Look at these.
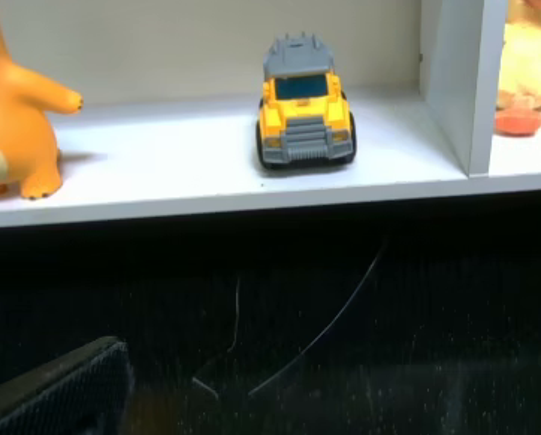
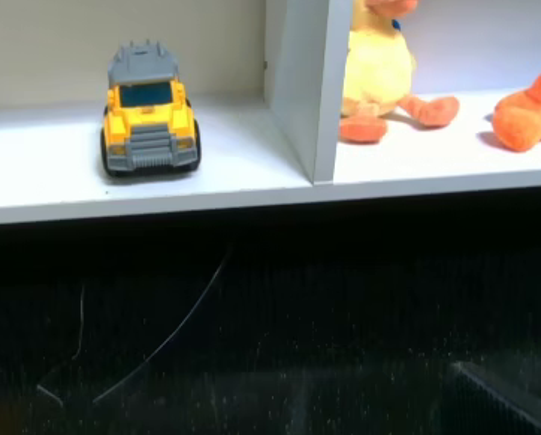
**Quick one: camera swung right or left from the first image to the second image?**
right

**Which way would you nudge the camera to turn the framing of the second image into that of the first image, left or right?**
left

